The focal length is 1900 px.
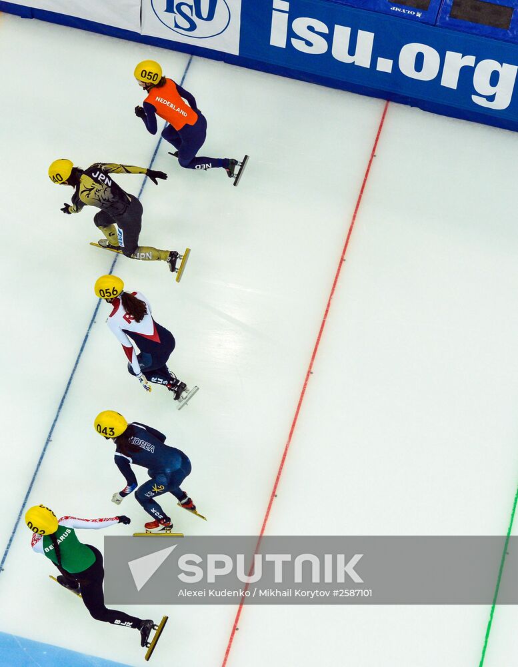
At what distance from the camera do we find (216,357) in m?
16.2

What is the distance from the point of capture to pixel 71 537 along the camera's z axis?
13.3 metres

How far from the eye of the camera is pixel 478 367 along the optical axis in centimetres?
1609

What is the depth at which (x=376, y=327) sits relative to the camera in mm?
16437

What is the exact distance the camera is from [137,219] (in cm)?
1590

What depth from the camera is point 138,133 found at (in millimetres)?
18234

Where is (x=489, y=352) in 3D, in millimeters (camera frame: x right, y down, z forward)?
(1962, 162, 16203)

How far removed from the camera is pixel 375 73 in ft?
58.8

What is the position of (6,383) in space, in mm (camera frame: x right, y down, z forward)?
(-2141, 426, 16094)

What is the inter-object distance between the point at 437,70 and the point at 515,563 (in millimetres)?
5003

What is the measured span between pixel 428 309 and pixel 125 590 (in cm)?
382

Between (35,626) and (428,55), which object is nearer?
(35,626)

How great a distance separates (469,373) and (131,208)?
317 centimetres

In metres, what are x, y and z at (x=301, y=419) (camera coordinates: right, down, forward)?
(0.35, 0.71, 15.73)

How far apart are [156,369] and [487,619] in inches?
129

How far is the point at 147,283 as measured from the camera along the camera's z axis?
16828mm

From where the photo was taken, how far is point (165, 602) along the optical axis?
1463 centimetres

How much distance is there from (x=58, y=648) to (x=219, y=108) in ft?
20.6

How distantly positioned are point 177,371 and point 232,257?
1468 mm

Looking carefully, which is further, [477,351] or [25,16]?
[25,16]

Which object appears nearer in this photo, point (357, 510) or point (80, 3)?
point (357, 510)
